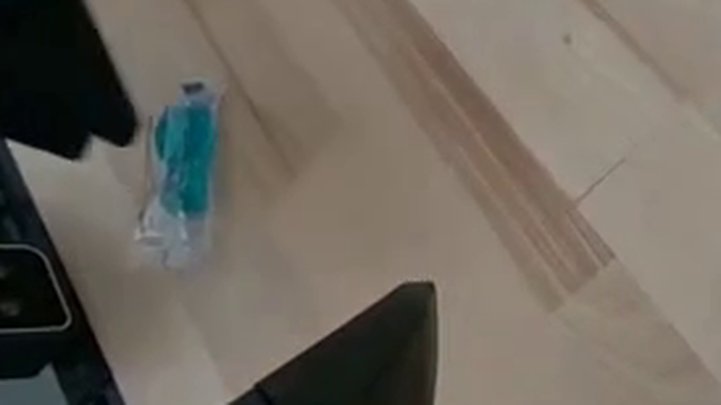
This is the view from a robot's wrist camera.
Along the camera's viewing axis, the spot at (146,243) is 13.9 in out.
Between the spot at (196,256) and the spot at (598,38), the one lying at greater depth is the spot at (196,256).
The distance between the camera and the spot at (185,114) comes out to 13.7 in.
